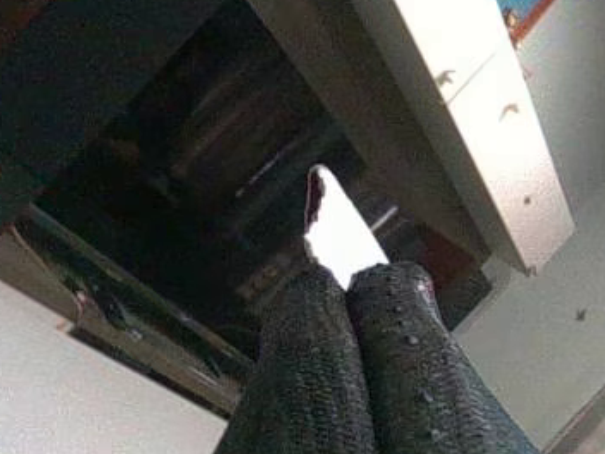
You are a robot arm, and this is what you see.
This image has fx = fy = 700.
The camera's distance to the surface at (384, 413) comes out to 66 mm.
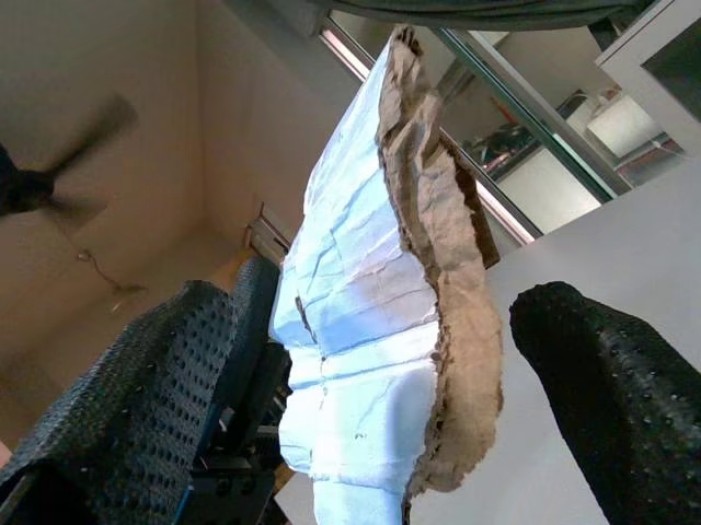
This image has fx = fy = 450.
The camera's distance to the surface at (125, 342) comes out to 74 mm.
